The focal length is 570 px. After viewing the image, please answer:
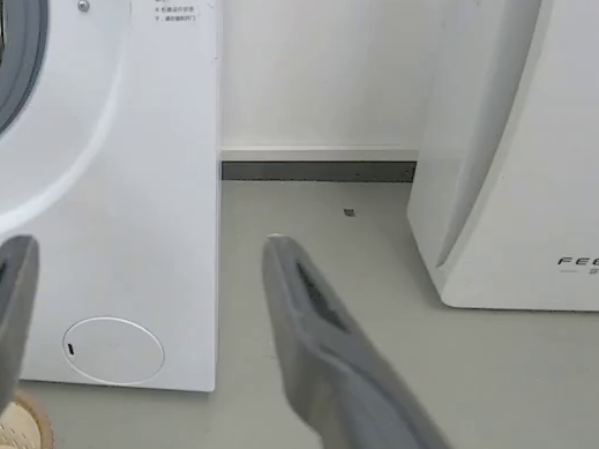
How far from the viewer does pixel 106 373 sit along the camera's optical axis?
24.48 inches

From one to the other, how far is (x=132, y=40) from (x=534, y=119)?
17.04 inches

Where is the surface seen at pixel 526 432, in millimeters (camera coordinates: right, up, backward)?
(239, -226, -700)

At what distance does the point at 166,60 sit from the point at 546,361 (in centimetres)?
61.0

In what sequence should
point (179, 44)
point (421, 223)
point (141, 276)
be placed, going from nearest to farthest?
point (179, 44)
point (141, 276)
point (421, 223)

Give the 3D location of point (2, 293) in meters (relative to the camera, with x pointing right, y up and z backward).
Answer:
(-0.048, -0.012, -0.086)

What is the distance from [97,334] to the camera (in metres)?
0.581

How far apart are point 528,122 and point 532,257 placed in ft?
0.634

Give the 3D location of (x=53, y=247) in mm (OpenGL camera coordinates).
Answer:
(-231, -22, -509)

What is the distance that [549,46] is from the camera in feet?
2.000

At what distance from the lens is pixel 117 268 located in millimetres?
530

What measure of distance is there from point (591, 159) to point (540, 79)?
0.118 m

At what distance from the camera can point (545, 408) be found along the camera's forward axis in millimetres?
732

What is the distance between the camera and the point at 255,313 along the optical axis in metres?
0.802

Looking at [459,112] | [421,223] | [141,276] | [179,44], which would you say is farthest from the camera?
[421,223]

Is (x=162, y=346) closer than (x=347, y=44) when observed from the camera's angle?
Yes

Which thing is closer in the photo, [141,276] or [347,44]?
[141,276]

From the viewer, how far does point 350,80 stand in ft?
3.212

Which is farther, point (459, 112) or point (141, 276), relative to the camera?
point (459, 112)

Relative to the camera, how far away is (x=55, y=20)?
407 millimetres

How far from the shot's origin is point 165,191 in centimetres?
48.3

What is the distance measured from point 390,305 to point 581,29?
15.82 inches

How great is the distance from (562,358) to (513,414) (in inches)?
4.74
